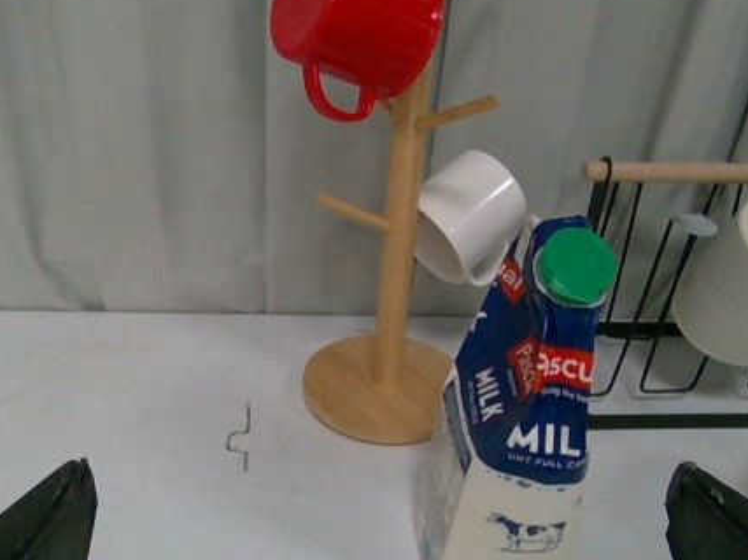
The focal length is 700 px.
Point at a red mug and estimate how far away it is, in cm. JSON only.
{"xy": [358, 13], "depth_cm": 33.9}
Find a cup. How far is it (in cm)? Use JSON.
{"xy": [473, 203], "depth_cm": 45.6}
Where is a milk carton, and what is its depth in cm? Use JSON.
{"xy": [501, 489], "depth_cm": 30.9}
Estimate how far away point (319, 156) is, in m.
0.513
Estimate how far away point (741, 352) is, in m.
0.464
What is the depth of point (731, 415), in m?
0.504
